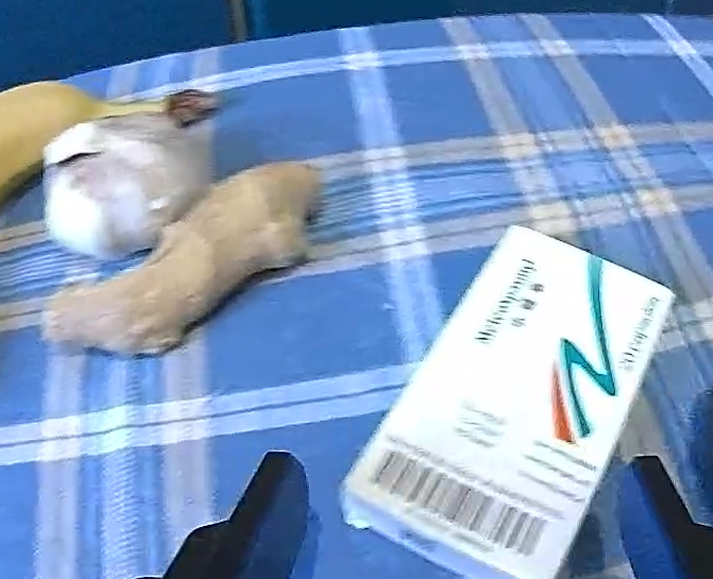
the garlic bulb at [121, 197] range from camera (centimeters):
18.7
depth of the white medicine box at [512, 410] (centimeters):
14.3
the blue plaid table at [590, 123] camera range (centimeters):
23.4
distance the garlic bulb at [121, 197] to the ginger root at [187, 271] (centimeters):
3.4
